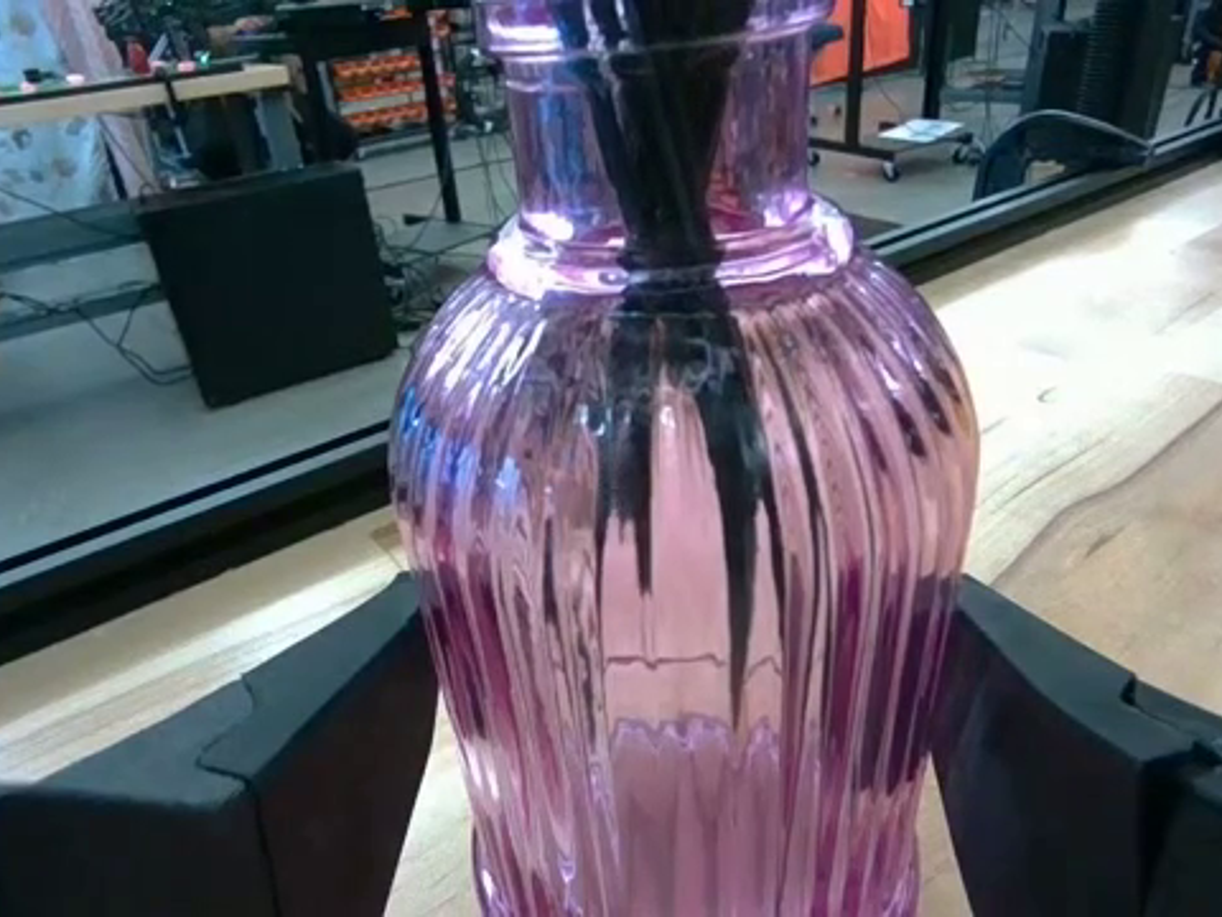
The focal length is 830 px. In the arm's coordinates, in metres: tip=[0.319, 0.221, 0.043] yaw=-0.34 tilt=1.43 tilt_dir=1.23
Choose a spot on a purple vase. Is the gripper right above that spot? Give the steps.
Purple vase: at (688, 441)
Going straight down, the gripper lands at: (669, 873)
Offset right in the picture ≈ 0.001 m
Offset up in the picture ≈ -0.023 m, ignoring height (the point only appears above the landing spot because of the viewpoint)
Picture right, in the arm's axes = (cos(yaw), sin(yaw)) = (cos(-0.34), sin(-0.34)) = (0.943, -0.333)
Picture up, in the arm's axes = (-sin(yaw), cos(yaw)) = (0.333, 0.943)
Move = offset right · picture right + offset up · picture up = 0.001 · (0.943, -0.333) + (-0.023) · (0.333, 0.943) = (-0.007, -0.022) m
Goal = tip + move = (0.319, 0.221) + (-0.007, -0.022) = (0.312, 0.199) m
Length of the move = √((-0.007)² + (-0.022)²) = 0.023 m
Lined up (within 0.02 m)? 0.023 ≥ 0.02, so no
